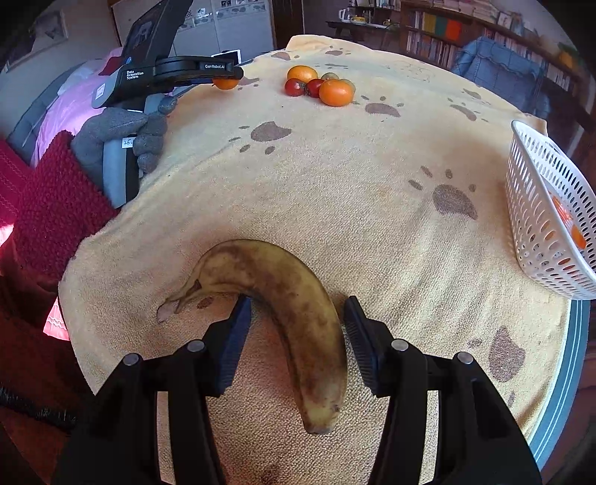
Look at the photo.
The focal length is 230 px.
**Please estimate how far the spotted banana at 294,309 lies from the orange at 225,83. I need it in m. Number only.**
0.289

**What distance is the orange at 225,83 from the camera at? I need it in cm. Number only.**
23.5

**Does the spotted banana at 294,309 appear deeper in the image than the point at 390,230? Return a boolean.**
false

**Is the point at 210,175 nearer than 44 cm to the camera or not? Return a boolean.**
true

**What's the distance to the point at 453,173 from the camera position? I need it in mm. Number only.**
174

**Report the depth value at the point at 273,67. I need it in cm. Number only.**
33.7

